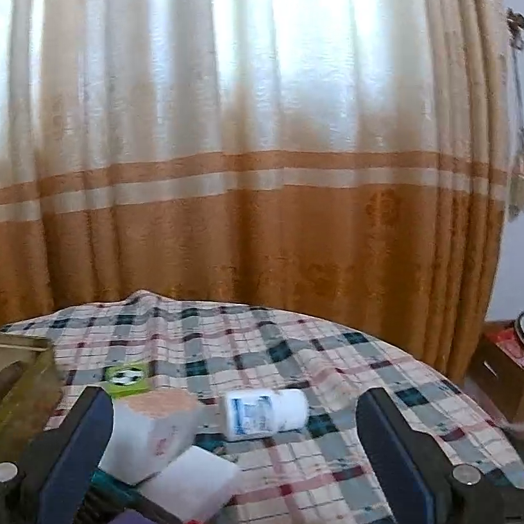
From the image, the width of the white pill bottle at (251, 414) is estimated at 32 mm.
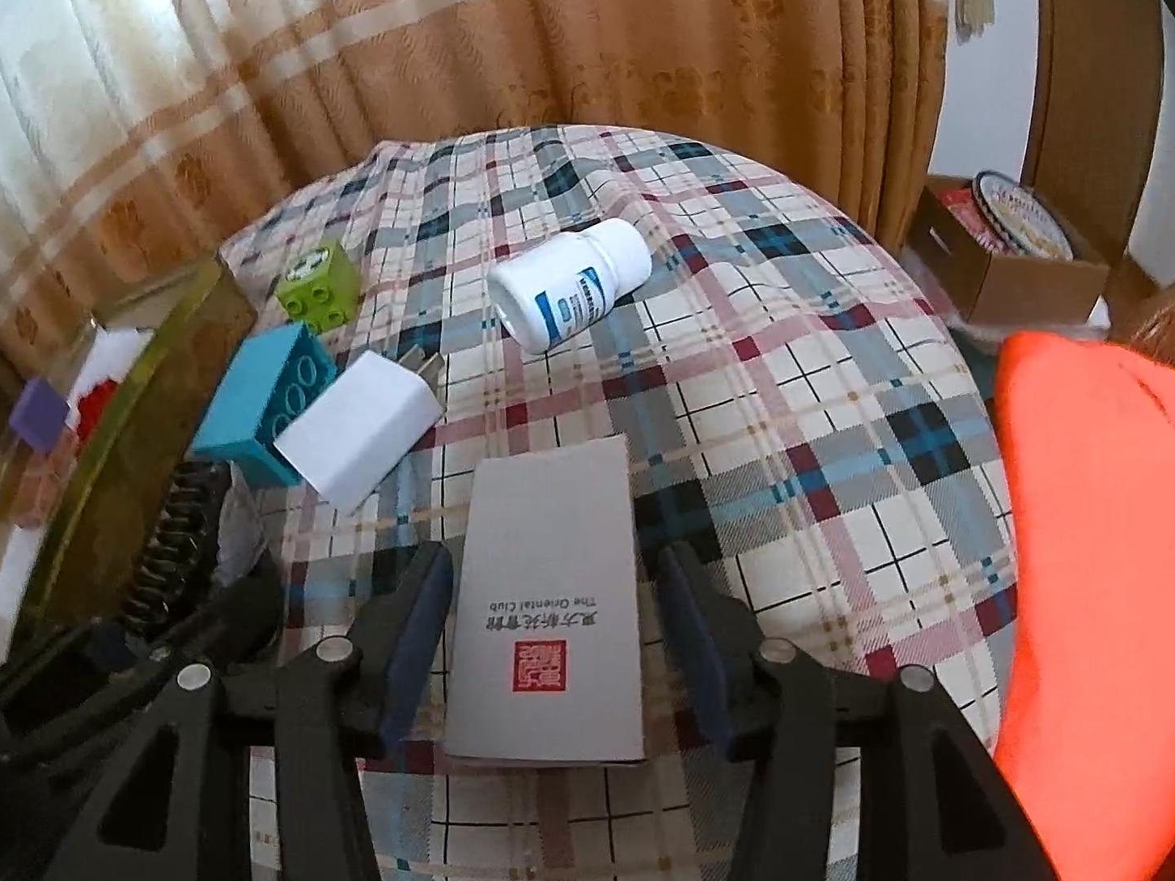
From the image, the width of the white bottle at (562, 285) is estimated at 34 mm.
